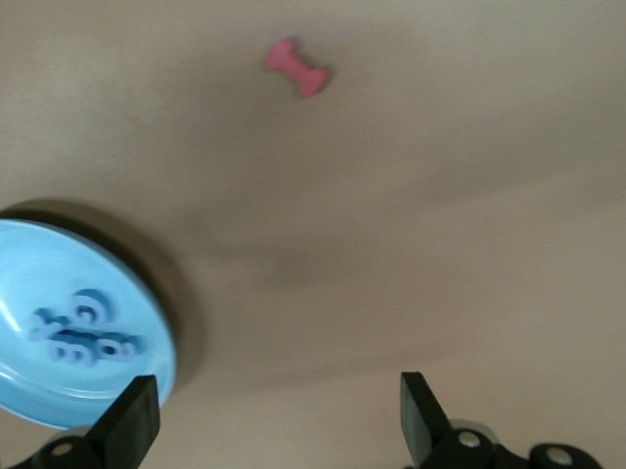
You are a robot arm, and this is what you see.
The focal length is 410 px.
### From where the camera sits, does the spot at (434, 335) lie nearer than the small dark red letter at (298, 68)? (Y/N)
N

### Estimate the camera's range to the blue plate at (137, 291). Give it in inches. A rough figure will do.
Around 11 in

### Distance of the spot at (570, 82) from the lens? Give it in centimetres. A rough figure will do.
Around 21 cm

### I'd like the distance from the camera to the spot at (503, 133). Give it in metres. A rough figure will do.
Around 0.23 m

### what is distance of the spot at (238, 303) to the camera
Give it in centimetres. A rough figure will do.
Around 30 cm

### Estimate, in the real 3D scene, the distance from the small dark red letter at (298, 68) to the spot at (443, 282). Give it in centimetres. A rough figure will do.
Around 16 cm

